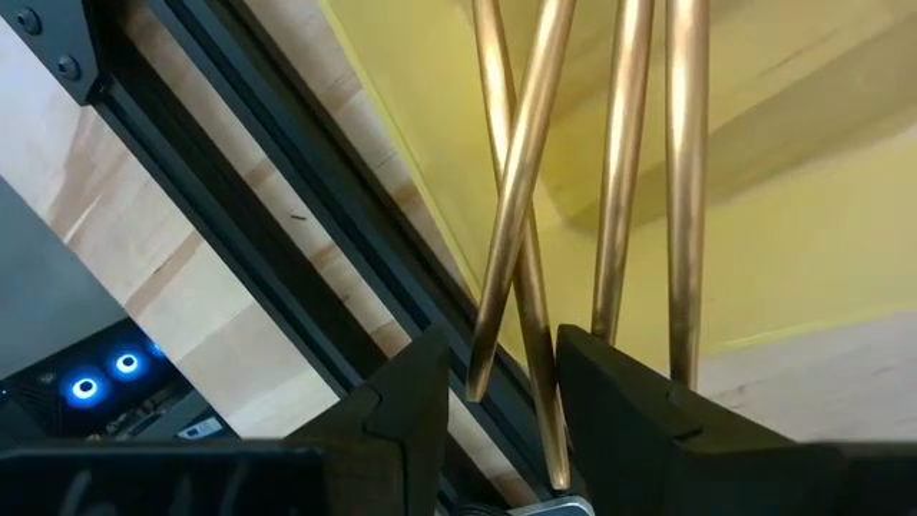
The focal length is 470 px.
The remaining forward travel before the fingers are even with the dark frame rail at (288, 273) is 8.8 cm.
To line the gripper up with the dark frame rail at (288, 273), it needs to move 8.5 cm to the left.
